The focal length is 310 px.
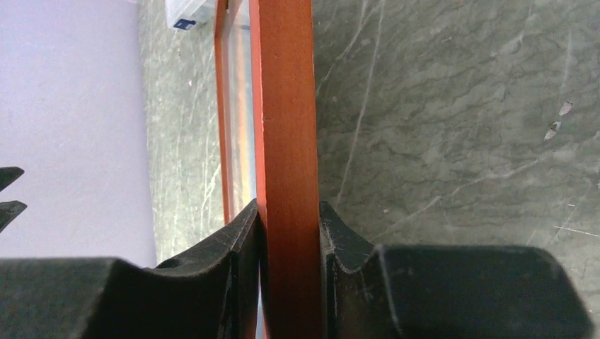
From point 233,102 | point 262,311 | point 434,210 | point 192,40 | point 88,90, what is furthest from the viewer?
point 88,90

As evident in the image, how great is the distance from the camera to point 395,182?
235 mm

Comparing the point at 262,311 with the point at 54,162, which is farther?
the point at 54,162

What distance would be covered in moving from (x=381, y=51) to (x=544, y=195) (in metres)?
0.146

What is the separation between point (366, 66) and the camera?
0.248 m

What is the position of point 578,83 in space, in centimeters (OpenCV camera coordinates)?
(13.6, -4.2, 15.1)

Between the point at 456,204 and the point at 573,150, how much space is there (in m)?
0.068

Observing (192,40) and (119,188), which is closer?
(192,40)

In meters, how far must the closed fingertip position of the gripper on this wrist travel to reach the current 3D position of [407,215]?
0.116

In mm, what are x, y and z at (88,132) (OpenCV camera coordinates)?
(-516, -85, 721)

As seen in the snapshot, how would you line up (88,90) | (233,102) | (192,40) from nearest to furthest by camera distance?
(233,102) < (192,40) < (88,90)

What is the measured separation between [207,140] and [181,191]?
170 mm

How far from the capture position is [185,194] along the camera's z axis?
1.941ft

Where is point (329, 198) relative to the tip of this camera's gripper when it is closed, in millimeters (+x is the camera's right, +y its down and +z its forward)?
(28, 10, 142)

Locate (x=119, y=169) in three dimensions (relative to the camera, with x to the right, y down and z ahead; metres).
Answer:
(-0.466, 0.003, 0.765)

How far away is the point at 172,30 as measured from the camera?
582mm

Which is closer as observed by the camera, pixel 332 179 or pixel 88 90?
pixel 332 179

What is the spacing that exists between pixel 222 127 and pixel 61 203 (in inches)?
21.43

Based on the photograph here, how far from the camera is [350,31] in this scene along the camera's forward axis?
0.258 meters

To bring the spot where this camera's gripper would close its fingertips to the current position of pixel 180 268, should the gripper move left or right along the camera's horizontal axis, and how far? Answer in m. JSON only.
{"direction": "left", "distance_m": 0.022}

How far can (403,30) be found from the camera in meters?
0.221

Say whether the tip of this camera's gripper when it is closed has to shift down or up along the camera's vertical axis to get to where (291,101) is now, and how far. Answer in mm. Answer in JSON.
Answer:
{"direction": "up", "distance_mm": 42}

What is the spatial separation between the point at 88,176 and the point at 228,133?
532mm

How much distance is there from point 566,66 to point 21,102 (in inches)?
35.02

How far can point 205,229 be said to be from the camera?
52.9 cm

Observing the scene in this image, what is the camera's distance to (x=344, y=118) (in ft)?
0.885

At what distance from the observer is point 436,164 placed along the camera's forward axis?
0.210 meters
